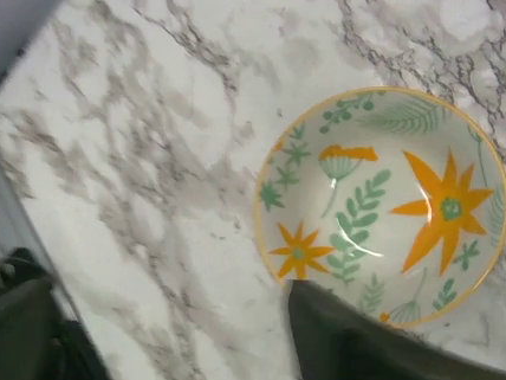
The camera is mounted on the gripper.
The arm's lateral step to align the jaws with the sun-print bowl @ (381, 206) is 120 mm right.
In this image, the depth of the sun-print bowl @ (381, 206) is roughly 268 mm.
